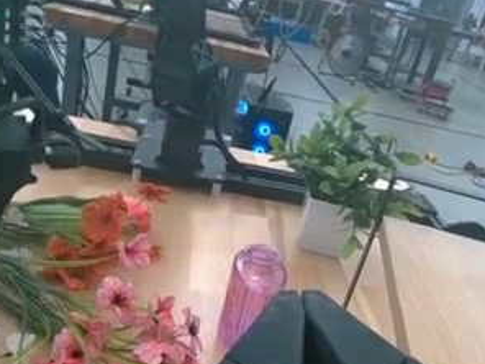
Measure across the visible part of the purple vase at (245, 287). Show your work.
Actual span ≈ 7.3 cm
Edge pixels: (220, 318), (276, 252)
Span in pixels = √((276 − 220)² + (318 − 252)²) = 87 px
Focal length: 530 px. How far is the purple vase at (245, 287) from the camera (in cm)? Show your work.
Distance from the camera = focal length × actual span / span in pixels = 530 × 7.3 / 87 = 44.5 cm
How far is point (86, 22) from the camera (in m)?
1.798
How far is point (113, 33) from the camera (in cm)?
181.4
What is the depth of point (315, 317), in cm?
9.3
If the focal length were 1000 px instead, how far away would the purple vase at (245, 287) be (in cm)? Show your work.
Distance from the camera = focal length × actual span / span in pixels = 1000 × 7.3 / 87 = 83.9 cm
